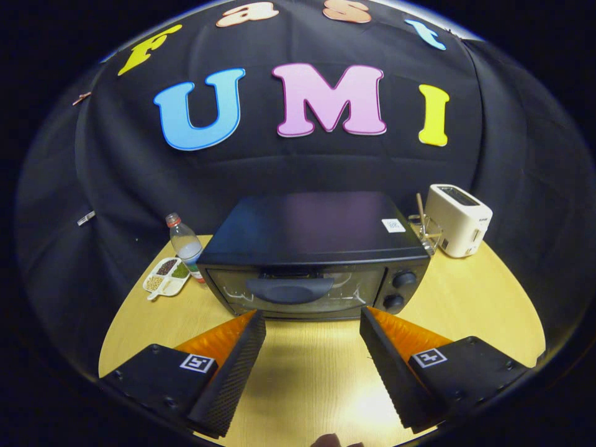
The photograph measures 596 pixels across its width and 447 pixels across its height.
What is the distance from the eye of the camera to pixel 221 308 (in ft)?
1.263

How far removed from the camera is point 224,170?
0.661 m

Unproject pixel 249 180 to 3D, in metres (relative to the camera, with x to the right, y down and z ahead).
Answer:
(-0.174, -0.174, 0.690)

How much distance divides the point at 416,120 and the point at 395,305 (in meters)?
0.728

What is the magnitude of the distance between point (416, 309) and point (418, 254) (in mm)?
205

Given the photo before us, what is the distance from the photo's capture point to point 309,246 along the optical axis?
0.280 metres

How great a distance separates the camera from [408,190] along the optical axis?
0.724 metres

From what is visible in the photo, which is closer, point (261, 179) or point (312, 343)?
point (312, 343)

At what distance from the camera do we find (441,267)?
434mm

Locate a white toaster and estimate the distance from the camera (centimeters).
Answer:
(461, 221), 39.9 centimeters

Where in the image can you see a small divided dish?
(164,277)

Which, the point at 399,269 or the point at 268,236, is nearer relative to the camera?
the point at 399,269

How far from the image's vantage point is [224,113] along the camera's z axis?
1.782ft

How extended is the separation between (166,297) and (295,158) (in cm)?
63.2

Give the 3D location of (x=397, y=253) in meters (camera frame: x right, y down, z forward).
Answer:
(0.133, 0.047, 0.244)

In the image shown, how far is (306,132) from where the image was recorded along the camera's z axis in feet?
1.974

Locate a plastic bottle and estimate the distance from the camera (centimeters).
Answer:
(187, 246), 37.3 centimeters

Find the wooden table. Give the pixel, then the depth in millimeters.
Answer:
(468, 310), 278 millimeters

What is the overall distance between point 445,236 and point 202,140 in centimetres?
87.5

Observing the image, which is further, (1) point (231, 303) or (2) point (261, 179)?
(2) point (261, 179)

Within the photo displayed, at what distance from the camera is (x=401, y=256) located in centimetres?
23.8

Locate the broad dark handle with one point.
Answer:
[289,289]
